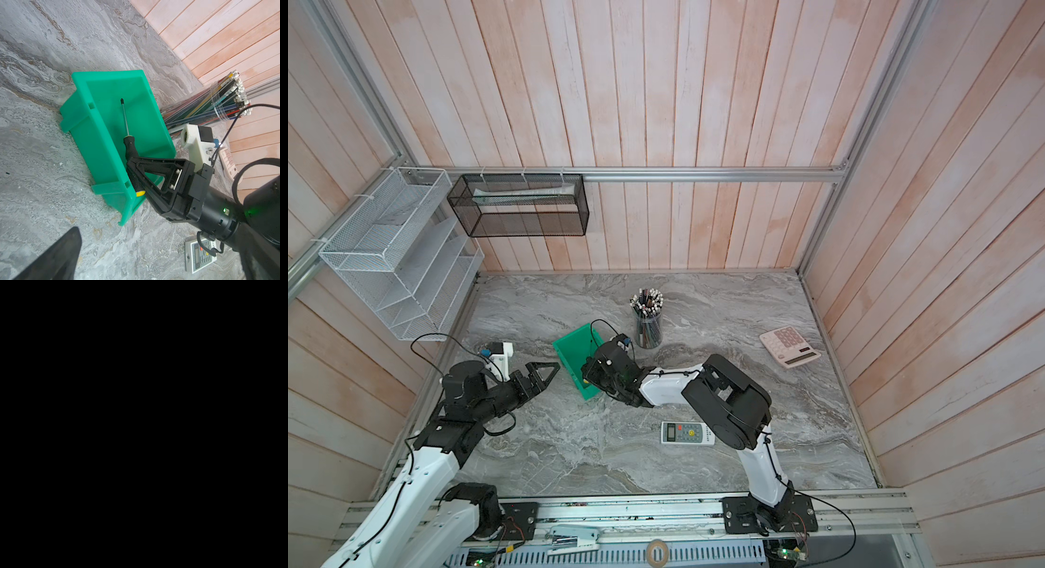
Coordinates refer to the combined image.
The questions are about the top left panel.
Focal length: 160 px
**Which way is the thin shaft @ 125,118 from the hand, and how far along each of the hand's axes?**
left 0.06 meters; up 0.00 meters; forward 0.19 meters

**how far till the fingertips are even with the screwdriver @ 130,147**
0.13 meters

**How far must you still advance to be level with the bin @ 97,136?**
0.10 meters

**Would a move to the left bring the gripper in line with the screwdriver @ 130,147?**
yes

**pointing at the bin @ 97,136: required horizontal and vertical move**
left 0.07 meters; up 0.01 meters

